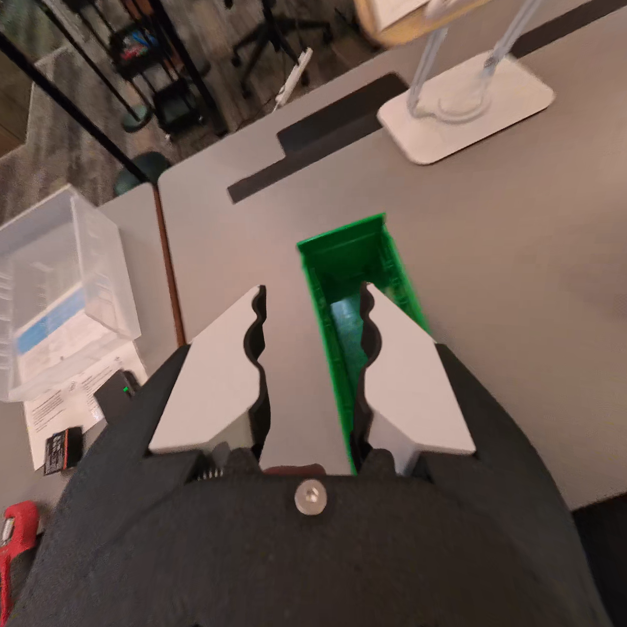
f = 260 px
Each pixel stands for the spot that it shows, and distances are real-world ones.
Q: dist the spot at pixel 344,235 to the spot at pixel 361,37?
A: 209.4 cm
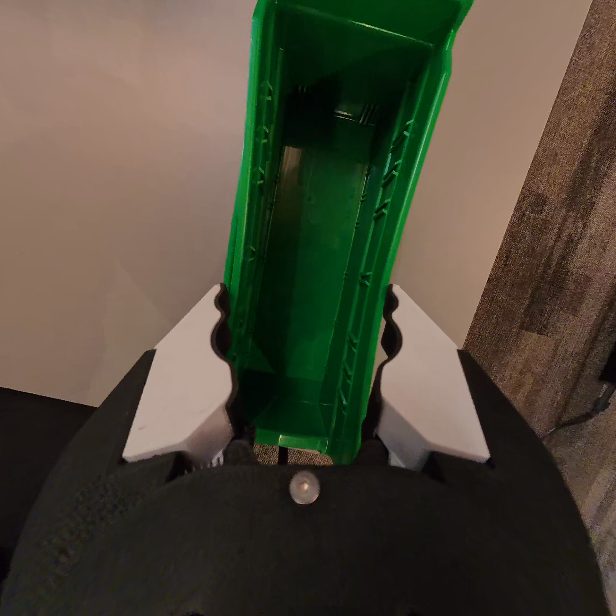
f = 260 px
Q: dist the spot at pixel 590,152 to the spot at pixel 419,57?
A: 131.6 cm
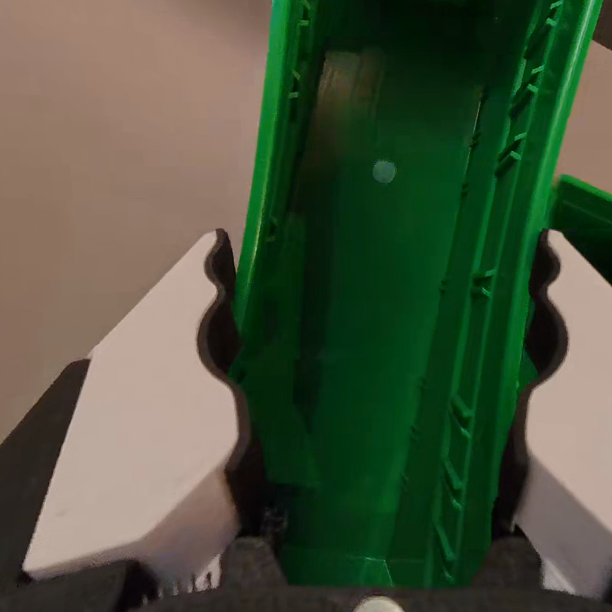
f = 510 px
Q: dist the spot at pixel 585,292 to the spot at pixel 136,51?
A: 48.8 cm
